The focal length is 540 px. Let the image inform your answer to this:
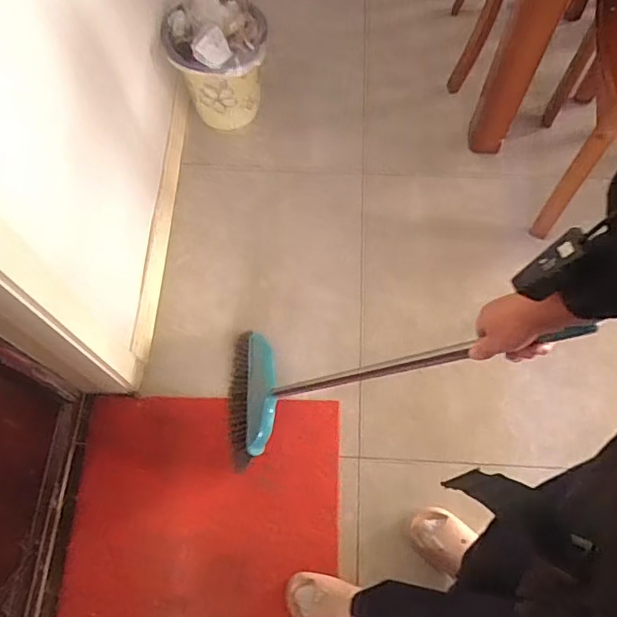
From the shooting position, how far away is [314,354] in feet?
4.281

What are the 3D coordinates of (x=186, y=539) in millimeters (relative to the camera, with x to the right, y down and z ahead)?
(-254, 483, 1127)

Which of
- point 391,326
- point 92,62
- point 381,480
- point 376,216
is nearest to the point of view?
point 92,62

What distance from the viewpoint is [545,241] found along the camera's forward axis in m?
1.364

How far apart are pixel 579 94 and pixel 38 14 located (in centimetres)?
134.3

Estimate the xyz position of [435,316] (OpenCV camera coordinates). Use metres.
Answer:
(0.307, 0.019, 1.323)

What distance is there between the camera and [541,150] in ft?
4.989

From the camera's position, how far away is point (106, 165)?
45.17 inches

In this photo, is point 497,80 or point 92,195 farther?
point 497,80

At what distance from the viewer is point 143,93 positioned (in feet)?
4.148

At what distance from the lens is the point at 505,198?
147.9cm

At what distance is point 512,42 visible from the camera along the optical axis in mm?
1285

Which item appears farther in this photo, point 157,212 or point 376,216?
point 376,216

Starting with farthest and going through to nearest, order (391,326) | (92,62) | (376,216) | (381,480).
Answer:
1. (376,216)
2. (391,326)
3. (381,480)
4. (92,62)

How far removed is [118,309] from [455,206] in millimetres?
899

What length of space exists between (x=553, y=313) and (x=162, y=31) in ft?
4.086

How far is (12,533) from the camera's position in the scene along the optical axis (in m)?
1.044

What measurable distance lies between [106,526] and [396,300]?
32.47 inches

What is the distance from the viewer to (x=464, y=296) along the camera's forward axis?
1.340 metres

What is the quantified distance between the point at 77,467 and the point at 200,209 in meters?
0.696

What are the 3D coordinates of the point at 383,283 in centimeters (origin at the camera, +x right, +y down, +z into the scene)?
(18.8, -6.1, 136.7)

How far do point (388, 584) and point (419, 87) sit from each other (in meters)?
1.333

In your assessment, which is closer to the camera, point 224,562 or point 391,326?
point 224,562
